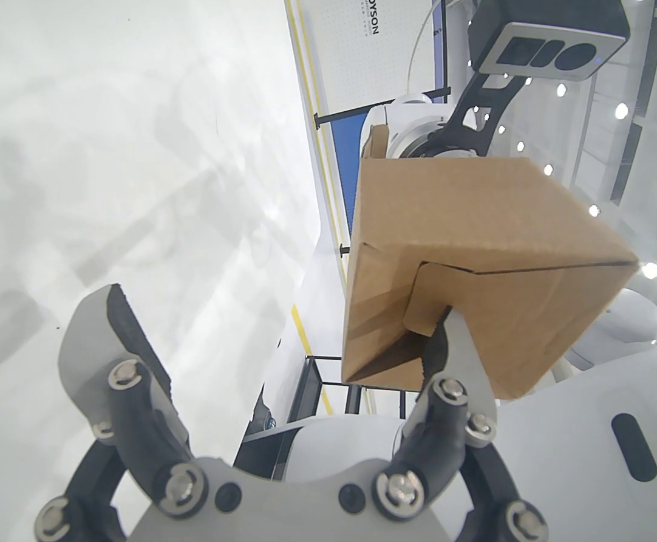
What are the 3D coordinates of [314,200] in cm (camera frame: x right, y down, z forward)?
(-3.2, -16.0, 67.6)

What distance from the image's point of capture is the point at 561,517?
27.3 centimetres

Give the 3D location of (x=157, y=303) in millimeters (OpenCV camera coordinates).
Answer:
(-129, 24, 205)

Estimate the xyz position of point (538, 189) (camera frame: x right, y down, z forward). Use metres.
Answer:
(0.080, -0.031, 0.119)

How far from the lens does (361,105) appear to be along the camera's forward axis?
2.896 metres

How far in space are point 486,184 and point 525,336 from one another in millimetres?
61

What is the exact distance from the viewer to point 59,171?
0.140 meters

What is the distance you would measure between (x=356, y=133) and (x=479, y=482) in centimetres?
339.1

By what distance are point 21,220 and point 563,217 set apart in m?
0.228

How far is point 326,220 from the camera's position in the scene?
126.19 inches

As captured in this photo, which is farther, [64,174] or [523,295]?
[64,174]

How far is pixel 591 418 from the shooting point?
12.56 inches

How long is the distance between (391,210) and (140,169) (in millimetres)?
187

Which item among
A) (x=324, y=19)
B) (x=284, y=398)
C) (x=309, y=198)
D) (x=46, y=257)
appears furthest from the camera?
(x=324, y=19)

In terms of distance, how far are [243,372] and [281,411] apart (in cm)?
166.4

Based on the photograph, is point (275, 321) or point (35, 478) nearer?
point (35, 478)

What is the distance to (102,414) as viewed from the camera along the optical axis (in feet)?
0.232

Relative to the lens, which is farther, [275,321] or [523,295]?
[275,321]

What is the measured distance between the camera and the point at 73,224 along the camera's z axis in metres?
0.146

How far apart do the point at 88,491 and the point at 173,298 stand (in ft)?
0.580

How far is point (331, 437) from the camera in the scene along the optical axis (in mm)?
472

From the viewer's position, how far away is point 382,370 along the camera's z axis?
0.140 meters

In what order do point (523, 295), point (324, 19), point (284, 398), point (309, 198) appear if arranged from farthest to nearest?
point (324, 19)
point (284, 398)
point (309, 198)
point (523, 295)
